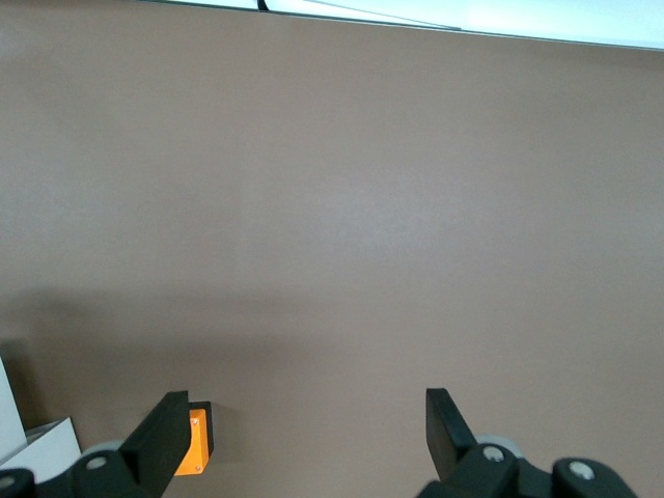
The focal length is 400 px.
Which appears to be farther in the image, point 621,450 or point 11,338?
point 621,450

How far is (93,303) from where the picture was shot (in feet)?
1.984

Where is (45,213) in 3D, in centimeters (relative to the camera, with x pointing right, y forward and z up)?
(-43.6, 59.9, 5.6)

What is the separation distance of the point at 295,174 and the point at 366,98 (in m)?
0.162

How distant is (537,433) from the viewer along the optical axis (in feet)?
2.085

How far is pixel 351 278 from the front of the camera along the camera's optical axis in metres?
0.620

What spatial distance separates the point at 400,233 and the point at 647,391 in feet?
1.558

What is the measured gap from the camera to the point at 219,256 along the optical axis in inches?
24.06

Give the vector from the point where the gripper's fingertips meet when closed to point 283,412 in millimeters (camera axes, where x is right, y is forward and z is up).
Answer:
(-68, 456, -191)

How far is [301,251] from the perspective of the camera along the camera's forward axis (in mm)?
616

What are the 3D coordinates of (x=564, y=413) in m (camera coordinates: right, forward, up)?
(0.369, 0.637, -0.261)

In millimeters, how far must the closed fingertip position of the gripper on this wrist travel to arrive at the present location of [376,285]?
464

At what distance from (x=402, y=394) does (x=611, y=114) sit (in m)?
0.554

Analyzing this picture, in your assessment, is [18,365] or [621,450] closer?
[18,365]

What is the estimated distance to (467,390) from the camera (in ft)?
2.069

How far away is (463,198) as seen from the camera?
0.625 meters

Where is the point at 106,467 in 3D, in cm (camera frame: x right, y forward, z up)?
(-5.8, 10.2, -5.6)

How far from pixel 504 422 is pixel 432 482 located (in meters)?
0.643

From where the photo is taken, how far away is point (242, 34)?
60.7 cm

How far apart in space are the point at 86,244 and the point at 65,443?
0.288m

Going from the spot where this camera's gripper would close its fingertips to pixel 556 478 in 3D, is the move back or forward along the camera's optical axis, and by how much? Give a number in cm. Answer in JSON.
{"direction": "back", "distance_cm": 6.8}

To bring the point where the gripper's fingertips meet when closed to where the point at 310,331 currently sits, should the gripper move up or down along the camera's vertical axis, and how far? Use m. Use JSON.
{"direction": "down", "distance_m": 0.065}

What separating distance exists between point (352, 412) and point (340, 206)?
320 mm

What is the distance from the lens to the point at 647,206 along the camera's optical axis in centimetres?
63.6
